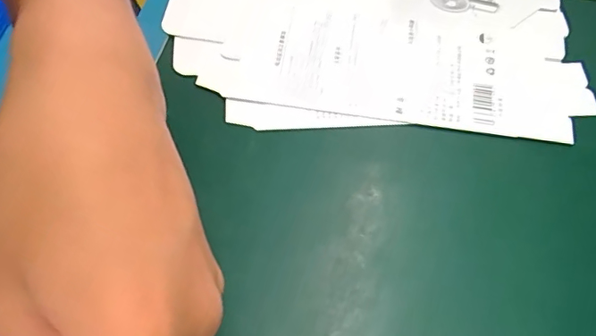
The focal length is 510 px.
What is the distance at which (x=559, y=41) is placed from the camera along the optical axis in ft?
1.238

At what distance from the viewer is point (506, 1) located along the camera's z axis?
390 millimetres

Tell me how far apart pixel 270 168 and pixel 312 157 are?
0.028 meters

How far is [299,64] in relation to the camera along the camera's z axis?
1.182 feet

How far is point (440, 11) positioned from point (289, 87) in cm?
13.6

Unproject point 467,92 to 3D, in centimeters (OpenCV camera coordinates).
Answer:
(11.6, -5.2, 34.9)

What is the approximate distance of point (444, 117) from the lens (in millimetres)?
340

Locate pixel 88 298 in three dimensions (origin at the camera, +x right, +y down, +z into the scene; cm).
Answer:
(-5.4, 3.4, 13.4)

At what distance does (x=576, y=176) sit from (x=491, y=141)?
0.057 m

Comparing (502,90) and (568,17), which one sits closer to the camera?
(502,90)

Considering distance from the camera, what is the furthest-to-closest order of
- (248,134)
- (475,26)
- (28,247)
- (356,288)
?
(475,26) > (248,134) > (356,288) > (28,247)

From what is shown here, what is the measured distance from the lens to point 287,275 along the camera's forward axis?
293 mm

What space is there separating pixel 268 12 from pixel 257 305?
0.691ft

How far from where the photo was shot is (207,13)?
0.374m

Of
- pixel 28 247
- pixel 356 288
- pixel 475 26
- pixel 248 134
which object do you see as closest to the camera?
pixel 28 247

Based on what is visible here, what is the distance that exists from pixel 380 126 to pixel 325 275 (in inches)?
4.27

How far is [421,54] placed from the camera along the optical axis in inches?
14.44

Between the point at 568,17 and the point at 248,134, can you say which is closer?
the point at 248,134

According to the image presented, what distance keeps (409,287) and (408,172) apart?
7.4cm

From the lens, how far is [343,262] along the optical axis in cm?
29.6

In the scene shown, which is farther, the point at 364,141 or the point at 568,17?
the point at 568,17

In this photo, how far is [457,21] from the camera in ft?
1.258

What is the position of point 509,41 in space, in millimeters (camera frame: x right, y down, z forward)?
(155, -93, 372)
